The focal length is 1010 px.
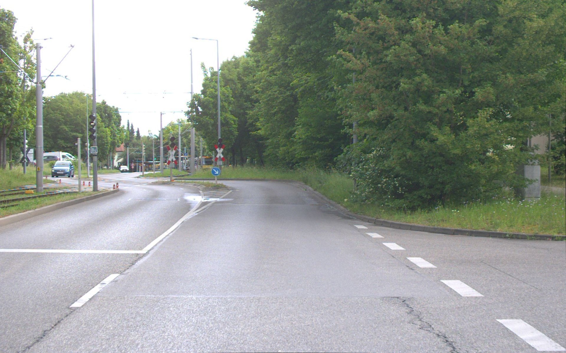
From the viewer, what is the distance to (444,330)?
9.07 m

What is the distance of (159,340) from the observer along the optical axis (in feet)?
27.8

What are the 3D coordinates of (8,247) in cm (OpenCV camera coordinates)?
(-465, 127, 1722)

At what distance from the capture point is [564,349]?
322 inches

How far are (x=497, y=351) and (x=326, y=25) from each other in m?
23.3

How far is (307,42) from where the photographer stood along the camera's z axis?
31542mm

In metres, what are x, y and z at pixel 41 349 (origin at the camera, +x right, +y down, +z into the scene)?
(-1.95, 1.43, 8.23)

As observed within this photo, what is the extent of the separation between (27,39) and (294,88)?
21446mm

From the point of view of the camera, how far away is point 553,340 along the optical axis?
28.1ft

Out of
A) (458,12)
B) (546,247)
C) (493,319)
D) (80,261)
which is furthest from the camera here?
(458,12)

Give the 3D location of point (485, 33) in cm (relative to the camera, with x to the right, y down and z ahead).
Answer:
(570, -387, 2813)

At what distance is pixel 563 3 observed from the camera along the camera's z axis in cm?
2620

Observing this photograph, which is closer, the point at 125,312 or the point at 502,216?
the point at 125,312

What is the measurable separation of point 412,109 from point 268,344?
726 inches

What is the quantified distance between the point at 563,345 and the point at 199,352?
118 inches

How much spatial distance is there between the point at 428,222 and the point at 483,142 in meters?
2.39

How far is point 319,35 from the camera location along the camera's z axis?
3126cm

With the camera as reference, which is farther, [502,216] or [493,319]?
[502,216]

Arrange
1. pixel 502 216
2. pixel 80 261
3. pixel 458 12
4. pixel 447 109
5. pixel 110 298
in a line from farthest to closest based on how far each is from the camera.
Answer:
pixel 458 12 → pixel 447 109 → pixel 502 216 → pixel 80 261 → pixel 110 298

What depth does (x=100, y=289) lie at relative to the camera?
11.8 metres

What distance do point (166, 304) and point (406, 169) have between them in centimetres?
1570

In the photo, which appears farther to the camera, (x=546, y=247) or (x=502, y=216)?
(x=502, y=216)

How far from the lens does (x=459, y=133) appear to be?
26178 mm
